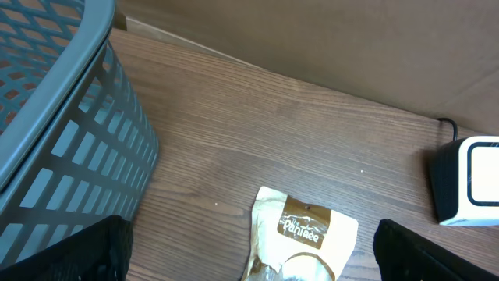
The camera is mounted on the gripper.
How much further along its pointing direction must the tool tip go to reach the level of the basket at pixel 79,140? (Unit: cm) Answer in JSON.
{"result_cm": 9.7}

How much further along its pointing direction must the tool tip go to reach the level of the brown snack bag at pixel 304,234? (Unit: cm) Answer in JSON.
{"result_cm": 19.2}

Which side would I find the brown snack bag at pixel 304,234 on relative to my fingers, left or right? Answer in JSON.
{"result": "right"}

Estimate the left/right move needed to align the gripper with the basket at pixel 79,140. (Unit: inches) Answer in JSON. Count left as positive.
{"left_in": 5.0}

